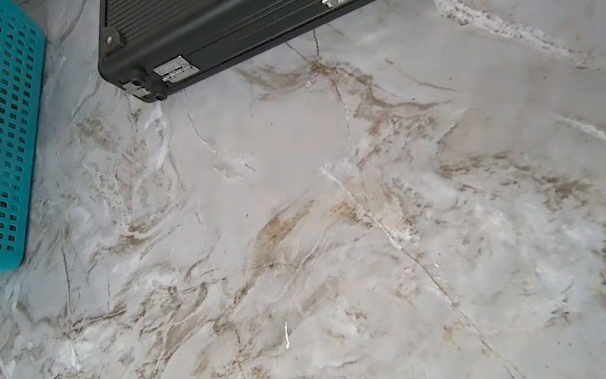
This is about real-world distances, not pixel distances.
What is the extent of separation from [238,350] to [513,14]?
0.953 feet

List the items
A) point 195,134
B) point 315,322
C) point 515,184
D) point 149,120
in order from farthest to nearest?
1. point 149,120
2. point 195,134
3. point 315,322
4. point 515,184

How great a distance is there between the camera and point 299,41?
1.268 feet

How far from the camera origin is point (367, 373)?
28.9cm

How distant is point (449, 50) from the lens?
0.315 meters

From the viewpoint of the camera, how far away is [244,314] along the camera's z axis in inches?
13.84

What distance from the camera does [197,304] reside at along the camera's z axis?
0.379 meters

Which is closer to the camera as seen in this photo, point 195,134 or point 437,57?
point 437,57

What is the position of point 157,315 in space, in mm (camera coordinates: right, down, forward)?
(-127, 105, 400)

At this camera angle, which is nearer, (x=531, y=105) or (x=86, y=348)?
(x=531, y=105)

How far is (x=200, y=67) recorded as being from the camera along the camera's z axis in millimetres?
414

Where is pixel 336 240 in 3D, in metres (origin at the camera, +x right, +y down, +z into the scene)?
(0.025, 0.035, 0.325)

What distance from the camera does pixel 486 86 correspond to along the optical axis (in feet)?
0.967

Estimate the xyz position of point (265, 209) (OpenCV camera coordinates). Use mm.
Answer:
(-29, 17, 365)

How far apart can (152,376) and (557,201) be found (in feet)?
1.108

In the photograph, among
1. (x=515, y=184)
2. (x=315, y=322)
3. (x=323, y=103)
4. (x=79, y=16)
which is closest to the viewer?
(x=515, y=184)

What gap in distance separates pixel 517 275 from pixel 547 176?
0.056m

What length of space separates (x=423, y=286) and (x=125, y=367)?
28.3cm

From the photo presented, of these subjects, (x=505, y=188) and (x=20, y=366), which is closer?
(x=505, y=188)

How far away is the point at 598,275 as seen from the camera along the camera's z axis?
0.774ft

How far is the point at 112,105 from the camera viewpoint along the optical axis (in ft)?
1.665

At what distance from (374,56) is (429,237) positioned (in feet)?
0.439

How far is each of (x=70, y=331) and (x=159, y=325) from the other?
0.420 feet
